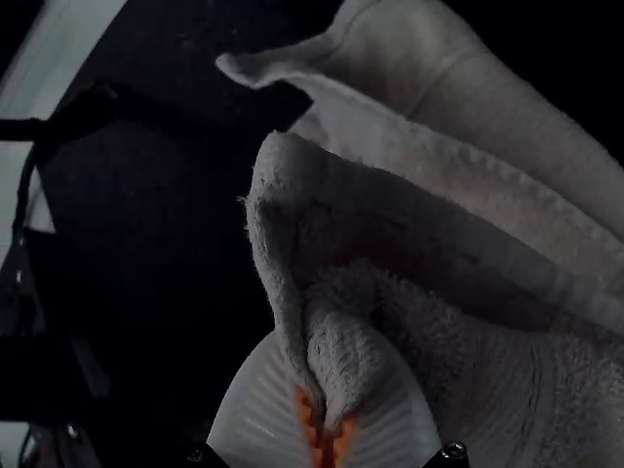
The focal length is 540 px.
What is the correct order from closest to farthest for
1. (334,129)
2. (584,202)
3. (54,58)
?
(584,202) → (334,129) → (54,58)

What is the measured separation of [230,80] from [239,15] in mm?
52

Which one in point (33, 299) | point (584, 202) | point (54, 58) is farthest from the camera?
point (54, 58)

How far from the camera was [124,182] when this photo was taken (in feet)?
1.21

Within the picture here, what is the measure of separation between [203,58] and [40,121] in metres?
0.23

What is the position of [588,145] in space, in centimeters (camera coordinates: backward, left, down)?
(-18.8, -10.8, -3.9)

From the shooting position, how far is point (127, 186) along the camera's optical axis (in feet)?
1.20

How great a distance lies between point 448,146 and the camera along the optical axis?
203 mm

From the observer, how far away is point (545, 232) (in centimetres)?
18.1

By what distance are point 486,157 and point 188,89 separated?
0.22m

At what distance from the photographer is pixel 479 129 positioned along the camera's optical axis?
216 mm

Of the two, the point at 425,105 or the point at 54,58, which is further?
the point at 54,58

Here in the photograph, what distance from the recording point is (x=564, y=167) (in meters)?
0.19

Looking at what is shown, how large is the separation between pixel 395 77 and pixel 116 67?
0.27m

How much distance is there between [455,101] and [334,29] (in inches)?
3.07

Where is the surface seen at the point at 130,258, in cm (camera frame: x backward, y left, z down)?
(-35.3, 13.0, 1.0)

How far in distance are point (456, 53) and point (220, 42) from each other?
0.18m

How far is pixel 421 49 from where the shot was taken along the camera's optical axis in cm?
23.1

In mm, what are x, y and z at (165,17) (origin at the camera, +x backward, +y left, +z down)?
(-379, 123, -181)

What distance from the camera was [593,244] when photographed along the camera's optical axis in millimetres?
170

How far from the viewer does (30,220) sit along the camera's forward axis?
1.571ft

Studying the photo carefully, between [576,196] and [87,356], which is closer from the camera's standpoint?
[576,196]

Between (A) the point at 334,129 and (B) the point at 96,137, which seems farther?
(B) the point at 96,137
